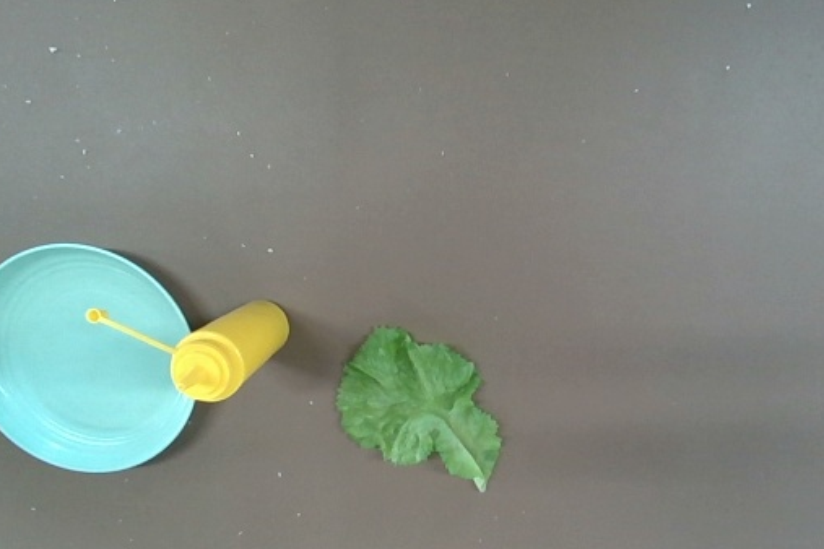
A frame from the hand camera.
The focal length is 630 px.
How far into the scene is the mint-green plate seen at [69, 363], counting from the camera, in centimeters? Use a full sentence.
In camera coordinates, the mint-green plate seen at [69, 363] has a depth of 54.7 centimeters.
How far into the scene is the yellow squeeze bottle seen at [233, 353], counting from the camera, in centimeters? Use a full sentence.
In camera coordinates, the yellow squeeze bottle seen at [233, 353] has a depth of 40.8 centimeters.
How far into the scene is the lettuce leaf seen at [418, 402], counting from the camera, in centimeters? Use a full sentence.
In camera coordinates, the lettuce leaf seen at [418, 402] has a depth of 54.7 centimeters.
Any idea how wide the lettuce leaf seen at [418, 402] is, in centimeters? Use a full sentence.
The physical width of the lettuce leaf seen at [418, 402] comes out to 14.9 centimeters.
